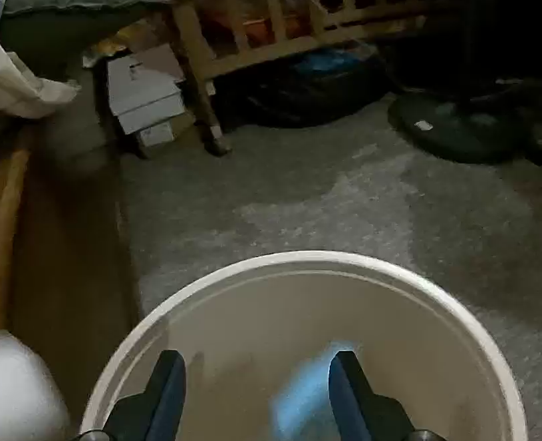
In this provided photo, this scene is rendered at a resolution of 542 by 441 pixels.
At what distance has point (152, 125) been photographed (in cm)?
98.9

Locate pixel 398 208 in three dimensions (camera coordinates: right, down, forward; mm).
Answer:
(254, -27, 793)

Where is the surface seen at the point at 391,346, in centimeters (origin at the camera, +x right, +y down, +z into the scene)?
(9.1, 9.2, 28.7)

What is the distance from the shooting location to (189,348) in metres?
0.29

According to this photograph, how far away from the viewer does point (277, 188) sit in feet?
2.92

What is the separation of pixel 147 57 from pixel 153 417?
117.3 centimetres

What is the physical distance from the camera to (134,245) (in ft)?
2.76

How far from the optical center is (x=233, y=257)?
0.78 m

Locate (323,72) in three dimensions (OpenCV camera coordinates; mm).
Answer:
(125, -350, 921)

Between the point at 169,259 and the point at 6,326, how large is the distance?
0.60 m

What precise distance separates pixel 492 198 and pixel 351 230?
1.034 feet

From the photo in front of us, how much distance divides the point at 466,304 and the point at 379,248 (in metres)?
0.19

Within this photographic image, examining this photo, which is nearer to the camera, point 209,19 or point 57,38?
point 57,38

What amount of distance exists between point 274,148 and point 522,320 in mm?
669

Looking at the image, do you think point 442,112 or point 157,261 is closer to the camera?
point 157,261

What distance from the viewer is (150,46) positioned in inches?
44.13

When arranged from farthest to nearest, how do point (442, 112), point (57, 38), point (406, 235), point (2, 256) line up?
point (442, 112), point (406, 235), point (57, 38), point (2, 256)

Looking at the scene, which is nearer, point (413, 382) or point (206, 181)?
point (413, 382)

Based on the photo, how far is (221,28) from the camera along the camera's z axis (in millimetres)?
849

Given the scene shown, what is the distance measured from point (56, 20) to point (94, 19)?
38 mm

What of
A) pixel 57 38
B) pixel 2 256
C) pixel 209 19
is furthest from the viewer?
pixel 209 19

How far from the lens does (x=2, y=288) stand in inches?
8.40

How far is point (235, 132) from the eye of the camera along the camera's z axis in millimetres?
1062
